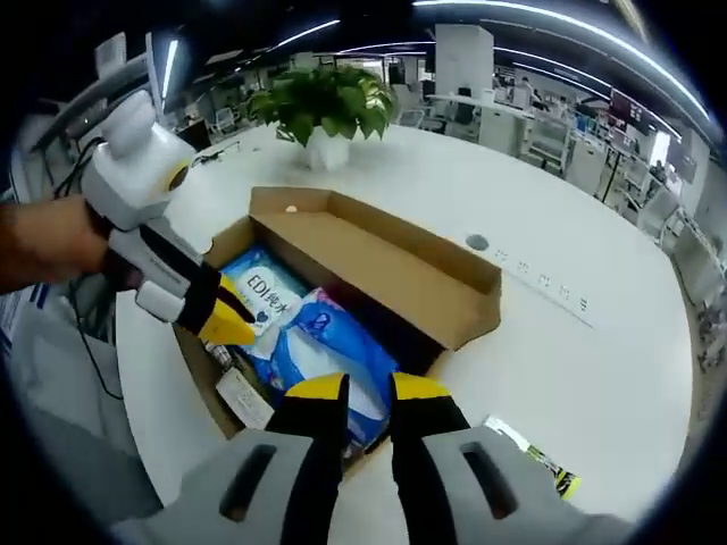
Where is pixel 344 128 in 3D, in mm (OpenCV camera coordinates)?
(-46, -324, 487)

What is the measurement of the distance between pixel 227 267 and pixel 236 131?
6410mm

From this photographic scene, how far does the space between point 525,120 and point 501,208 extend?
9.620 feet

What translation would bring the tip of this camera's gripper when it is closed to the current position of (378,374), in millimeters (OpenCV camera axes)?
(-1, 23, 38)

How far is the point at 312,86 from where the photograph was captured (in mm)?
405

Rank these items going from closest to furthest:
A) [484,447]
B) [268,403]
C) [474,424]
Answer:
[484,447], [268,403], [474,424]

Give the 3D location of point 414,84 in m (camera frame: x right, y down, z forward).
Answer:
(1.096, -4.092, 4.086)

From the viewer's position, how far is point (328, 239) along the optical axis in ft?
0.947

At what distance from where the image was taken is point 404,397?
0.268ft

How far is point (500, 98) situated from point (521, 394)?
5.549 meters

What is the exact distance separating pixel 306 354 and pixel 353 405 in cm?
5.3

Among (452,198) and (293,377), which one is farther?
(452,198)

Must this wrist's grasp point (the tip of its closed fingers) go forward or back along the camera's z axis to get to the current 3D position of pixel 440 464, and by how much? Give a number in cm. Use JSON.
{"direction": "back", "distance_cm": 8.4}

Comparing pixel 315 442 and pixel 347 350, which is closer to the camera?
pixel 315 442

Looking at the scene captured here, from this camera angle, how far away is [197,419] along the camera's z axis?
0.182 meters

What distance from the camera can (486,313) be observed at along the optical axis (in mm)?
179

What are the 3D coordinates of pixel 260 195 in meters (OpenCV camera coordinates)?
(-0.144, -0.101, 0.299)

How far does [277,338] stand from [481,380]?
20.6 cm

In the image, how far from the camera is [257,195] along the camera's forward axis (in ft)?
0.967

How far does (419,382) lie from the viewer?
0.305 feet

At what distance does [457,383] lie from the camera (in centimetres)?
21.2

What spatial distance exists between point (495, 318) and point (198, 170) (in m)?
1.175

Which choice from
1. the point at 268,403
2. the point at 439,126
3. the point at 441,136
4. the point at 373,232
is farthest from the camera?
the point at 439,126

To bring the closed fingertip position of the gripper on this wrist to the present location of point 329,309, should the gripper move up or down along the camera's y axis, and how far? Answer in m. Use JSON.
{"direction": "up", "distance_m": 0.021}

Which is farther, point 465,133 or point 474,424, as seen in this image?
point 465,133

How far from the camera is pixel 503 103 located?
10.596ft

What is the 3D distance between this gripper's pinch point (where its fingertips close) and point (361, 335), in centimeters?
5.8
